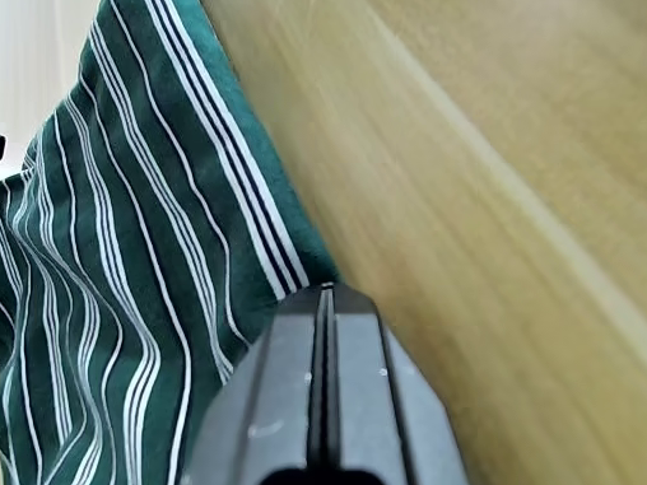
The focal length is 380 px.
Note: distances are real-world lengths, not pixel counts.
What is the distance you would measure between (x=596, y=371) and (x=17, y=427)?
23.3cm

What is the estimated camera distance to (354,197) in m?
0.10

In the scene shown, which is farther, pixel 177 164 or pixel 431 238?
pixel 177 164

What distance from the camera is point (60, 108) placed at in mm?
196

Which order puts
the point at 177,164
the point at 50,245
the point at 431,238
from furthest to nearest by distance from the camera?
1. the point at 50,245
2. the point at 177,164
3. the point at 431,238

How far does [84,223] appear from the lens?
16.0 cm

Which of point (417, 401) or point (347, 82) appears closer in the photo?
point (417, 401)

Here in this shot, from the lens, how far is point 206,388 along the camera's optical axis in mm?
111

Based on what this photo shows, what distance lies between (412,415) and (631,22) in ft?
0.26

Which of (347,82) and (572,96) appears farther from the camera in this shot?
(347,82)

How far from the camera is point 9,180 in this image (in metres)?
0.22

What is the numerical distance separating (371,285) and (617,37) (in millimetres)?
68

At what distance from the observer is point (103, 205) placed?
0.506 ft

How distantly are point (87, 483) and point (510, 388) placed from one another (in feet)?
0.49

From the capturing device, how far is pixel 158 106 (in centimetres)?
13.8

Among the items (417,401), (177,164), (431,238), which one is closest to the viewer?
(417,401)

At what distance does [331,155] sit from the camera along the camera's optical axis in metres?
0.11

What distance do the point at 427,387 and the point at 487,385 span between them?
19 mm

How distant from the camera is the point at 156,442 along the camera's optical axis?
0.389 feet

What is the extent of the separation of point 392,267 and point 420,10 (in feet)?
0.21

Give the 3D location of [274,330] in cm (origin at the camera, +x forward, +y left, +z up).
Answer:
(7.5, 1.0, -1.7)

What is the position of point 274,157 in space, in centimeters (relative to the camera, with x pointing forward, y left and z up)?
(11.4, 1.4, 2.5)

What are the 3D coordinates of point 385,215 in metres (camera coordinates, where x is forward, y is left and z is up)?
(0.094, -0.015, 0.006)
